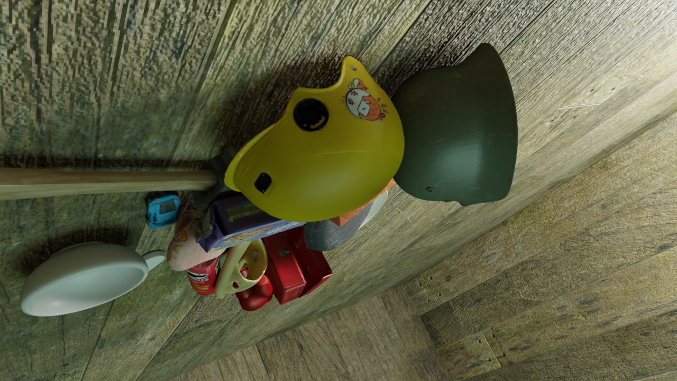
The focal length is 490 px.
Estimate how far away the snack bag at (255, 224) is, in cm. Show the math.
Opposite edges: (205, 251), (305, 222)
True span ≈ 15.5 cm
Span in the image = sqrt((305 - 205)^2 + (251 - 222)^2) = 104 px
Distance = focal length * true span / span in the image = 490 * 15.5 / 104 = 73.0 cm
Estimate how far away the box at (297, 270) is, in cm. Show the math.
Opposite edges: (281, 232), (307, 294)
True span ≈ 14.7 cm
Span in the image = sqrt((307 - 281)^2 + (294 - 232)^2) = 67 px
Distance = focal length * true span / span in the image = 490 * 14.7 / 67 = 107.5 cm
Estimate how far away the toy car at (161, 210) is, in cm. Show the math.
Opposite edges: (161, 192), (161, 227)
True span ≈ 5.3 cm
Span in the image = 227 - 192 = 35 px
Distance = focal length * true span / span in the image = 490 * 5.3 / 35 = 74.2 cm
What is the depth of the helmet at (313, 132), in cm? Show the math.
Opposite edges: (382, 88), (267, 213)
True span ≈ 22.0 cm
Span in the image = sqrt((382 - 267)^2 + (213 - 88)^2) = 170 px
Distance = focal length * true span / span in the image = 490 * 22.0 / 170 = 63.4 cm
